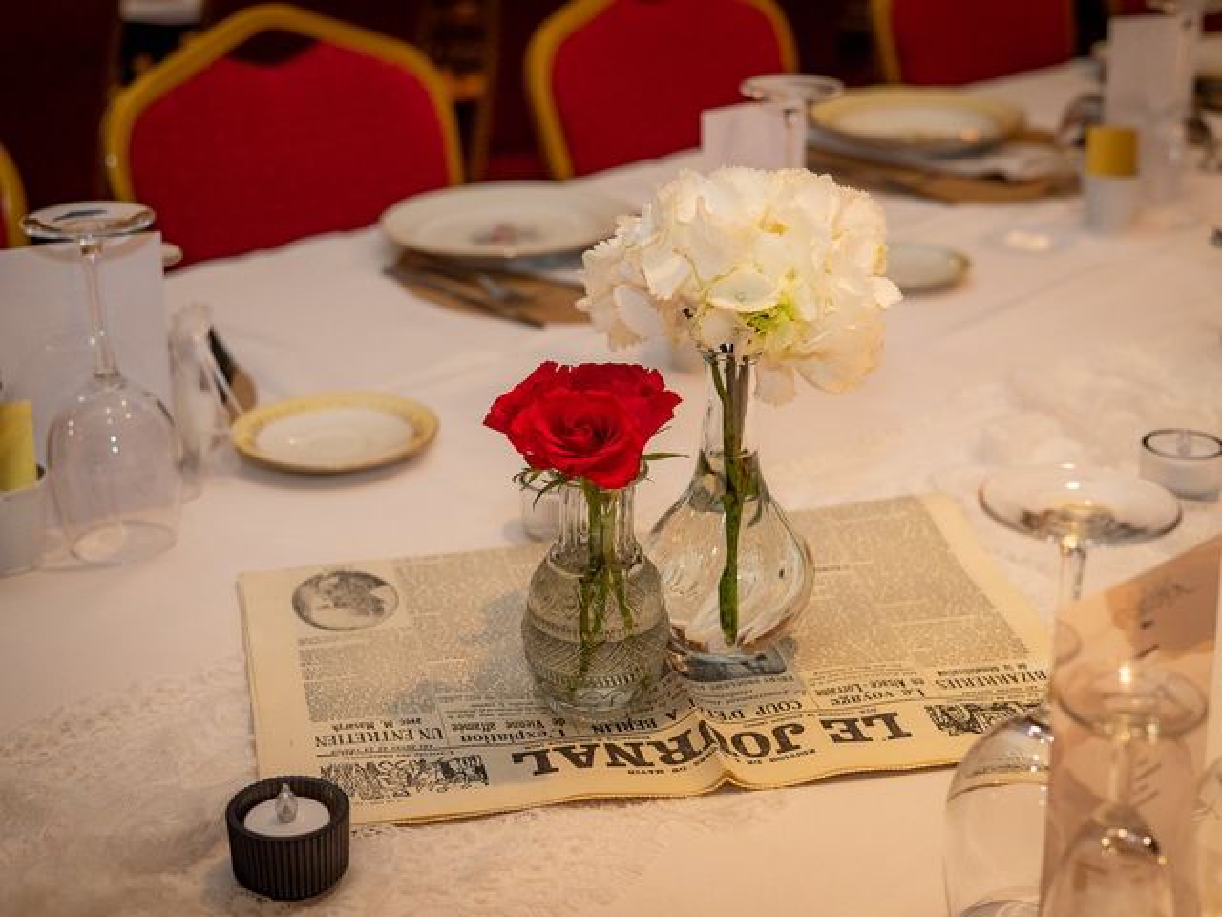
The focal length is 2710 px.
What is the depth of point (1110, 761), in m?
1.234
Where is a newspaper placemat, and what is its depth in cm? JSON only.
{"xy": [778, 719], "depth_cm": 155.1}
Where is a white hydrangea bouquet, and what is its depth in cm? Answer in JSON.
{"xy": [745, 329], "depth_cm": 145.5}
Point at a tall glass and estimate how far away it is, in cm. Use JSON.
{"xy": [109, 419], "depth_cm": 174.4}
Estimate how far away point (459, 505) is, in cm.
181.6
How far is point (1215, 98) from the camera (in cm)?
295.3
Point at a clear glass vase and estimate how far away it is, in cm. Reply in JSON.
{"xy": [730, 541], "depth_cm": 153.3}
